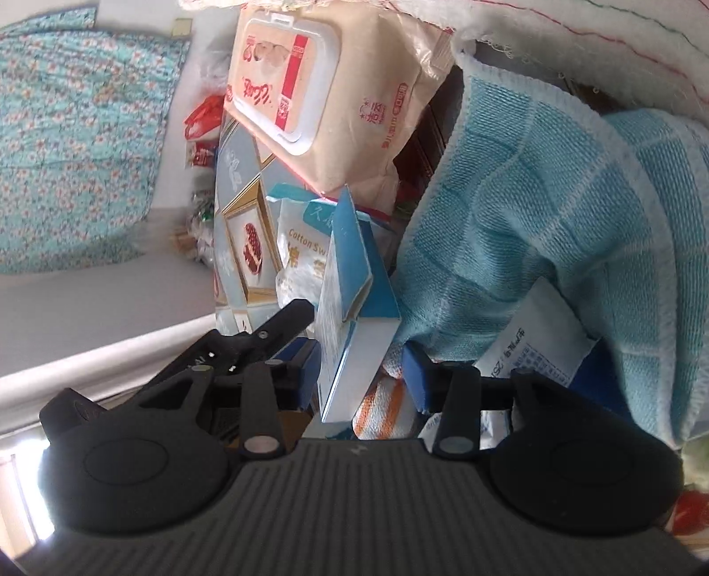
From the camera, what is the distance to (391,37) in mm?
112

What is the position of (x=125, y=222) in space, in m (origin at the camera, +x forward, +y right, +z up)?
(1.507, -1.318, 0.291)

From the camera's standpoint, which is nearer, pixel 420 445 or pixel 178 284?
pixel 420 445

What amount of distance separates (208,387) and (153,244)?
2062 mm

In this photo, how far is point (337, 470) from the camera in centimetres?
5.1

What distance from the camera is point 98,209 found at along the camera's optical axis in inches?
52.97

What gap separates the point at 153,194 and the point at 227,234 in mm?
1508

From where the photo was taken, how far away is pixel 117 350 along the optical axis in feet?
4.36

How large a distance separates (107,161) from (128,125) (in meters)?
0.22

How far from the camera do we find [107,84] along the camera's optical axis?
953 millimetres

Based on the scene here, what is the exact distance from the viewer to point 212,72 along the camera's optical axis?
1.17 meters

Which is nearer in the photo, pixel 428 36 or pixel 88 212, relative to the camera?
pixel 428 36

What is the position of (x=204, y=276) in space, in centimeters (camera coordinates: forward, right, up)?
(176.6, -89.2, -1.2)

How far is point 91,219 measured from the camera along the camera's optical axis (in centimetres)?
134.9

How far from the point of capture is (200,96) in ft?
4.29

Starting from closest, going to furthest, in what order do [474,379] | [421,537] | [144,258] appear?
[421,537]
[474,379]
[144,258]

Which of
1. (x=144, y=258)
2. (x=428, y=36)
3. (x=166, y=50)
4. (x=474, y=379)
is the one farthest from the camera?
(x=144, y=258)

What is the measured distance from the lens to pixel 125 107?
1.09 m

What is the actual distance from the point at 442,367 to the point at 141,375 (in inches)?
75.35

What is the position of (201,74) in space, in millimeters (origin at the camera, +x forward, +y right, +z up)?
(1207, -733, 934)

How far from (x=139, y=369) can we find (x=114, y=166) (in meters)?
1.09

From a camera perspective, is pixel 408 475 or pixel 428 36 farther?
pixel 428 36

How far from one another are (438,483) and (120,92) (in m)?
1.70
